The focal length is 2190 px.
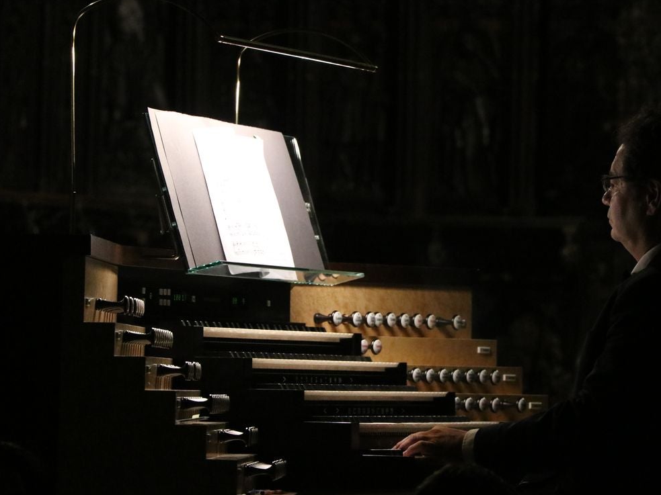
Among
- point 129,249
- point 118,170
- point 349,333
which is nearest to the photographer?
point 129,249

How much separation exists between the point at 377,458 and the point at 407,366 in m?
2.38

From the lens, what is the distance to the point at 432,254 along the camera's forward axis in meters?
13.1

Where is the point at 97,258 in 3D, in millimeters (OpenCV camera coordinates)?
(-722, 33, 6786)

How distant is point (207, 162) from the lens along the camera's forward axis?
7.98m

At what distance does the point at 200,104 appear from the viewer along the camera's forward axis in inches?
493

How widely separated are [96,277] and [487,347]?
3.44m

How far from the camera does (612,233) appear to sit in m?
5.66

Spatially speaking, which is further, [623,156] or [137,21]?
[137,21]

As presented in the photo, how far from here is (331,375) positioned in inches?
309

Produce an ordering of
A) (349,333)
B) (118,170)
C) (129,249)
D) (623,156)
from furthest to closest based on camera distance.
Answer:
(118,170) > (349,333) > (129,249) > (623,156)

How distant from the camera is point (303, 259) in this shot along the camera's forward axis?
26.9 feet

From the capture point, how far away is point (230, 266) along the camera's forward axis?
7.50 metres

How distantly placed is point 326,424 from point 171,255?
100 cm

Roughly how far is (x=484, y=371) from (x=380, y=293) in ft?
1.90

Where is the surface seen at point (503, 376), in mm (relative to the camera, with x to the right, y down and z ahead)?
(778, 581, 9853)

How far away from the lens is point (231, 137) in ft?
27.5

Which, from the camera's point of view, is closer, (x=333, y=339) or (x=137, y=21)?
(x=333, y=339)

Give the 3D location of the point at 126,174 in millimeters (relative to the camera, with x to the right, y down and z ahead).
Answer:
(-1139, -405, 12215)

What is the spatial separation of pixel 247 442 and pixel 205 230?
935mm

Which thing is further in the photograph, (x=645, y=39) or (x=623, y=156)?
(x=645, y=39)

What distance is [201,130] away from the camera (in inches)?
320

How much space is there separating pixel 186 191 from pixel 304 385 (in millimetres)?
806
